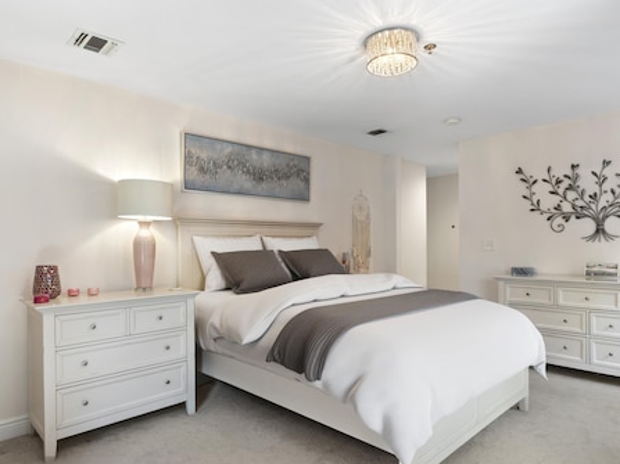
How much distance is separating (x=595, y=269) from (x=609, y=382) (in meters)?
0.91

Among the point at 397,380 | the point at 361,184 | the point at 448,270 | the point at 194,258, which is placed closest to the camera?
the point at 397,380

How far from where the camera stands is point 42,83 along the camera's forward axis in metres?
2.60

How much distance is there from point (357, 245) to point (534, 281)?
1880mm

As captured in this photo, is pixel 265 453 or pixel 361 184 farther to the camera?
pixel 361 184

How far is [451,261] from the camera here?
7208 millimetres

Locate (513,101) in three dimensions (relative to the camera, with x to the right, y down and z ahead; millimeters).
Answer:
(1624, -1040, 3341)

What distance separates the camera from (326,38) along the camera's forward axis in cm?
229

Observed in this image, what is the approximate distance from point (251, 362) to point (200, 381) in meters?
0.98

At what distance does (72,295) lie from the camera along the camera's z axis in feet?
8.22

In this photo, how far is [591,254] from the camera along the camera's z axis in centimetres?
377

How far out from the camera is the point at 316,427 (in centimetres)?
249

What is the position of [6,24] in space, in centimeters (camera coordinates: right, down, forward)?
(-154, -105, 210)

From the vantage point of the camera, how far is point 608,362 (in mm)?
3236

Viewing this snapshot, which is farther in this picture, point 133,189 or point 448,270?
point 448,270

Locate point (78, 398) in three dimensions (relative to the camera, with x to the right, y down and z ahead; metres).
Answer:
(-1.25, 0.89, 2.24)

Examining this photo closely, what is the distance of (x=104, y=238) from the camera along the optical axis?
287 centimetres

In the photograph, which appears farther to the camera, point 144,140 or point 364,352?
point 144,140

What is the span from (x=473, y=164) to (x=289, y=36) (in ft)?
9.73

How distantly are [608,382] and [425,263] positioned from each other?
10.1 ft

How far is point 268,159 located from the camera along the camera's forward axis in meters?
3.94

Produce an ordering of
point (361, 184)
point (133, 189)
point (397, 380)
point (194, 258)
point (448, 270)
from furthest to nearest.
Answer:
point (448, 270) > point (361, 184) > point (194, 258) > point (133, 189) > point (397, 380)

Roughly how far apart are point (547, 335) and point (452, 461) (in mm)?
1941
